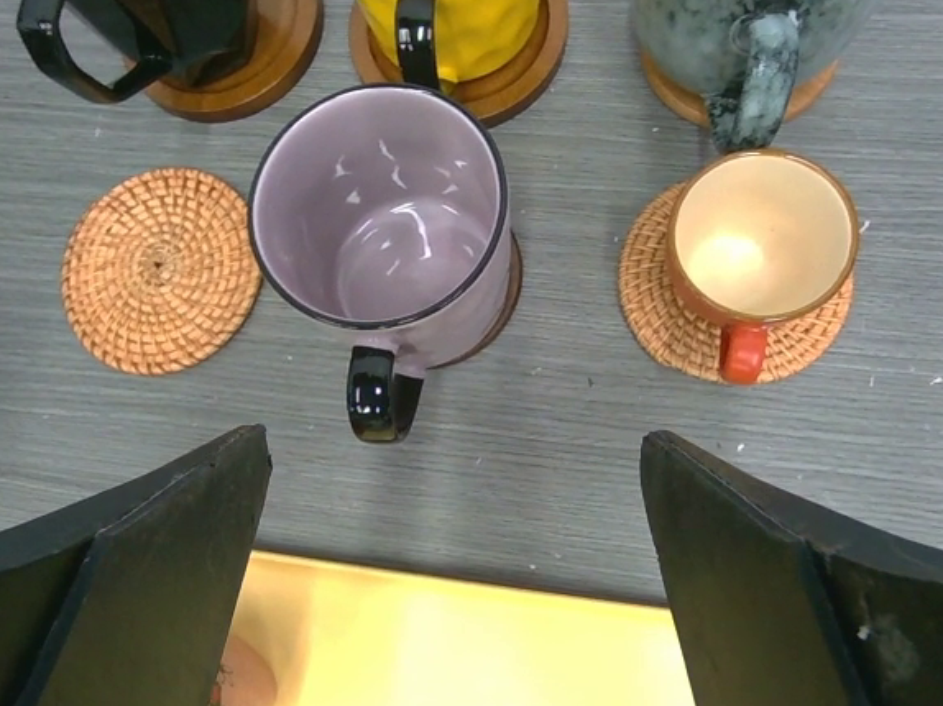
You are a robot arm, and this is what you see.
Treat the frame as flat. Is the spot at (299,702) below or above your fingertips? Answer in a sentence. The spot at (299,702) appears below the fingertips in the frame.
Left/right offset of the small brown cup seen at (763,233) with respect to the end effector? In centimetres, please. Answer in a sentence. The lateral shift required before the jaws line up with the small brown cup seen at (763,233) is 11.2 cm to the right.
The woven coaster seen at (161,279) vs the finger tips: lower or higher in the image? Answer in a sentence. The woven coaster seen at (161,279) is higher in the image.
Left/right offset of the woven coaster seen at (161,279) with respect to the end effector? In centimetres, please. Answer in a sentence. The lateral shift required before the jaws line up with the woven coaster seen at (161,279) is 14.6 cm to the left.
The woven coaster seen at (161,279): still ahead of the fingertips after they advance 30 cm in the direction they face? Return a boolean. False
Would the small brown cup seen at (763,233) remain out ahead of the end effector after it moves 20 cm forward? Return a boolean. False
